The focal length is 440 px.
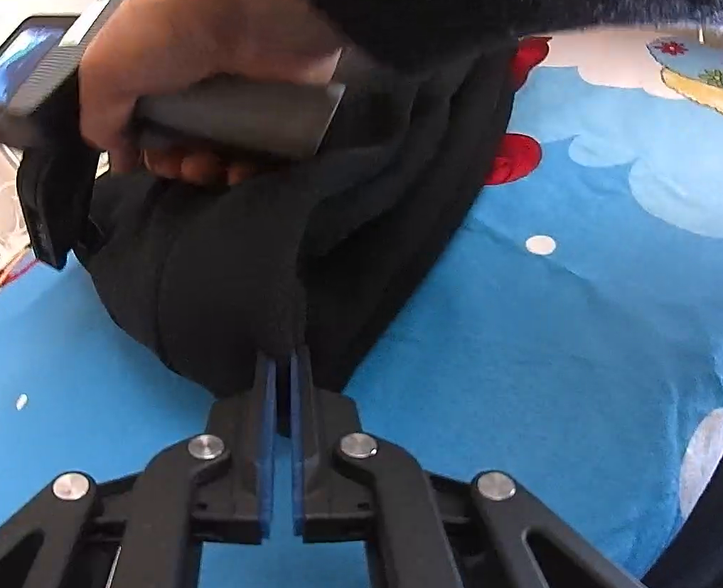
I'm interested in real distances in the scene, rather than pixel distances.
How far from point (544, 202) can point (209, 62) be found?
150 mm

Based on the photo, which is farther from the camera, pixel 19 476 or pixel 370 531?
pixel 19 476

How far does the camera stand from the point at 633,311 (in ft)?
0.454

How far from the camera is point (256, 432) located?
86 millimetres

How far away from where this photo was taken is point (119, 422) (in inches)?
7.02

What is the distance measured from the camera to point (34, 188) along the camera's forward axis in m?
0.168

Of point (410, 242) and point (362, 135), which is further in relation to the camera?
point (410, 242)

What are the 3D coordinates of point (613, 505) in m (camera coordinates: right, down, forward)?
(0.077, 0.063, 0.103)

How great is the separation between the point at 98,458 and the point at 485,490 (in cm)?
17.7

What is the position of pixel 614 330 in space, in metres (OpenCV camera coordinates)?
(0.091, 0.015, 0.138)

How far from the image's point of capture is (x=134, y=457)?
16.2 centimetres

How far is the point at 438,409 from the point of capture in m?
0.148

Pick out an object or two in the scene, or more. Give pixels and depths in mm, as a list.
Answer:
- blue cartoon mat (576, 326): 146 mm
- black pants (264, 270): 119 mm

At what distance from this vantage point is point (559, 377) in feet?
0.451

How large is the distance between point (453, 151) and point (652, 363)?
11.8 centimetres

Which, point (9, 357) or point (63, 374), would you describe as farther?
point (9, 357)

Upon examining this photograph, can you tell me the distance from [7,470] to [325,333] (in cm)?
21.4

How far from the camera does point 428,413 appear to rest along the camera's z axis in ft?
0.487
